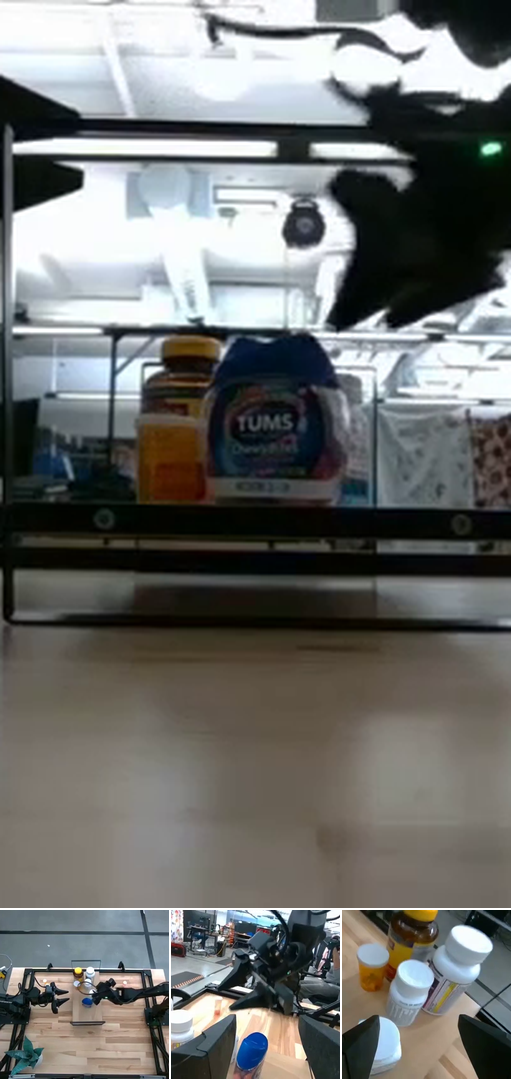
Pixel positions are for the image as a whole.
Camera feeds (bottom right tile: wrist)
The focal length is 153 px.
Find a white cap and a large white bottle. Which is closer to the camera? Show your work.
White cap: pixel (371, 966), depth ≈ 20.7 cm
Large white bottle: pixel (456, 965), depth ≈ 18.2 cm
Comparison: 18.2 < 20.7
Answer: large white bottle
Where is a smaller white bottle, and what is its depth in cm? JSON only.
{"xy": [409, 991], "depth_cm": 17.2}
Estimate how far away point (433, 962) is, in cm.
19.8
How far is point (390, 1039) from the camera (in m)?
0.158
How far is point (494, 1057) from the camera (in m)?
0.069
